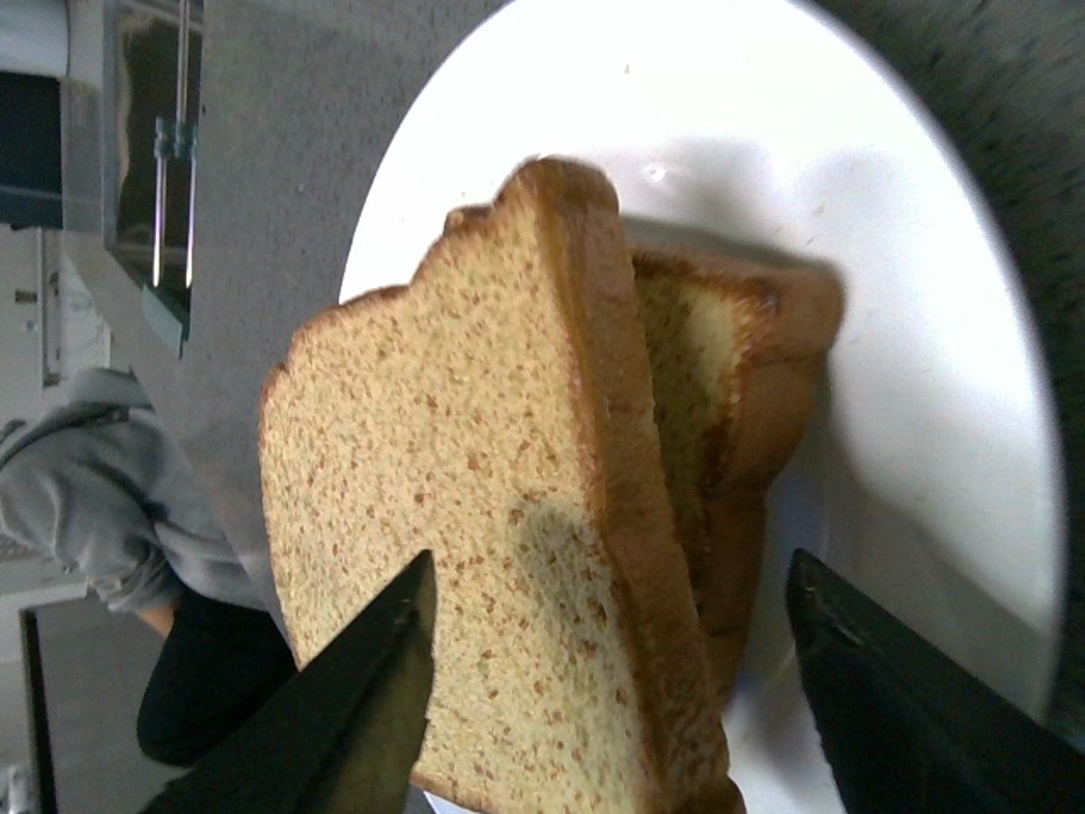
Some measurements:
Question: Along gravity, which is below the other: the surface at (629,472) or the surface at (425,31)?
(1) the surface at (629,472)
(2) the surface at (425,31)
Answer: 2

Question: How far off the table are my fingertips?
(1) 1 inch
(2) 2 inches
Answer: 2

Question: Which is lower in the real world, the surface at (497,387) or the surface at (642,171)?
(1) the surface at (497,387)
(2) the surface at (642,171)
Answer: 2

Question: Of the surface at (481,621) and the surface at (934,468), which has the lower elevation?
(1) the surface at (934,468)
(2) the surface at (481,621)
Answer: 1

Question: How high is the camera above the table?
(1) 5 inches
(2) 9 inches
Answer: 1

